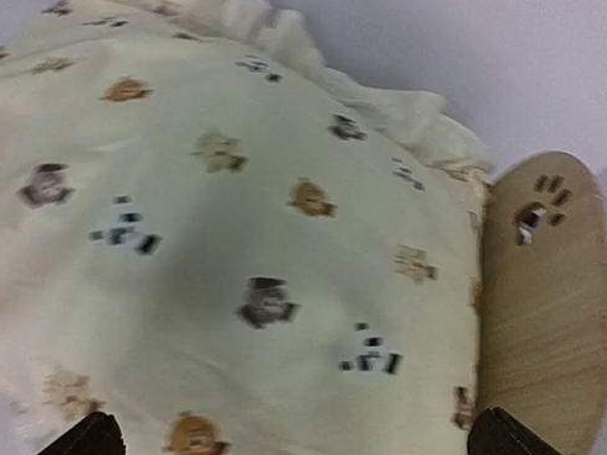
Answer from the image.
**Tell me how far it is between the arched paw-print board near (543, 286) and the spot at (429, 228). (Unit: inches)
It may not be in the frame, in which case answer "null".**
4.1 inches

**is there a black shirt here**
nope

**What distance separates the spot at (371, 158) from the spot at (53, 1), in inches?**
22.3 inches

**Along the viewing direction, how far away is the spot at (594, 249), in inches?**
10.0 inches

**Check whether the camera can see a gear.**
nope

